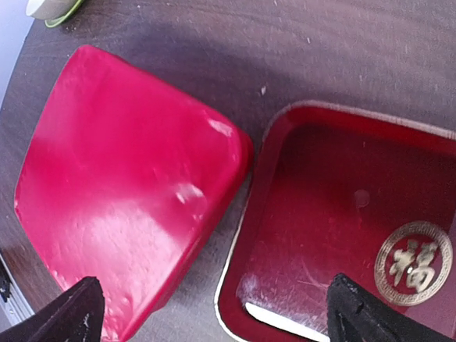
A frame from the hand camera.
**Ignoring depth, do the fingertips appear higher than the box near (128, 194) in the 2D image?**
no

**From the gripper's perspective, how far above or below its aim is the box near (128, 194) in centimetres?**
0.5 cm up

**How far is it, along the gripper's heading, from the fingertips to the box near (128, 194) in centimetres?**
6.5 cm

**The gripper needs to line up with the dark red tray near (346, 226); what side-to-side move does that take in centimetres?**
8.5 cm to the right

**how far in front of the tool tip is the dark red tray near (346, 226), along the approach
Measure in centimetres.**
5.6 cm

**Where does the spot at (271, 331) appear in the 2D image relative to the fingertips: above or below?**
below

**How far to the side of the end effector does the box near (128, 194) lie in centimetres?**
5.0 cm to the left

